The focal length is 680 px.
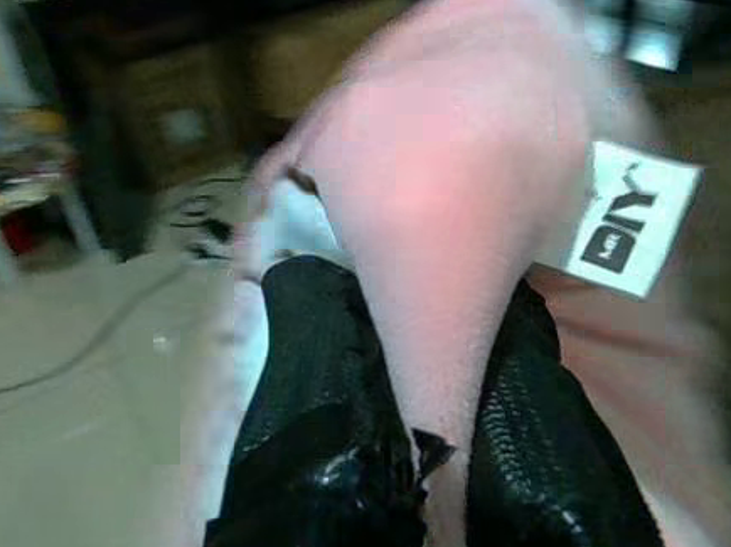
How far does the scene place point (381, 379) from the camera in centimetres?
6.0

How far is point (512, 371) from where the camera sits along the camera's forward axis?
0.067 meters

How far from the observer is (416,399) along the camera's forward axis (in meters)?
0.064

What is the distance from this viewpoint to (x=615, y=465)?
0.060 meters

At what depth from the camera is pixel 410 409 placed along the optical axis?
0.064 meters

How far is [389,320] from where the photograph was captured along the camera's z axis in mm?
68

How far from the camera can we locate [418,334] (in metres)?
0.067

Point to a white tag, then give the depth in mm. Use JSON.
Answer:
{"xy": [624, 217], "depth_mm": 91}
